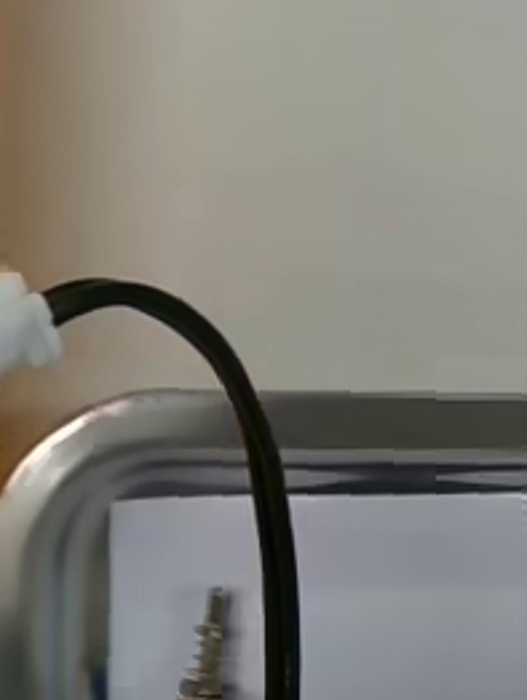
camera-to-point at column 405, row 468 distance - 9.9 in
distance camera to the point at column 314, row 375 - 10.0 in
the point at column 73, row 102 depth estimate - 9.8 in
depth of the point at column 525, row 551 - 10.1 in
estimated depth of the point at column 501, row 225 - 10.3 in
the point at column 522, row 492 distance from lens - 10.1 in
